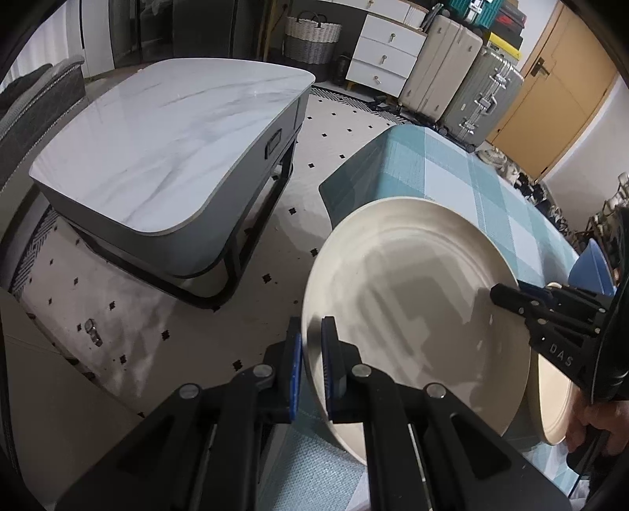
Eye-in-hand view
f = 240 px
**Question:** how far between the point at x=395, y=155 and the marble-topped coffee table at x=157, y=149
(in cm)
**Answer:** 34

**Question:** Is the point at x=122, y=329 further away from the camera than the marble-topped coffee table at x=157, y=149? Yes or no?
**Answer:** Yes.

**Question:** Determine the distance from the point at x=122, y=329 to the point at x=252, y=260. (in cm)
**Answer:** 40

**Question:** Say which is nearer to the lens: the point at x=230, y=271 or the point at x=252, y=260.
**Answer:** point at x=230, y=271

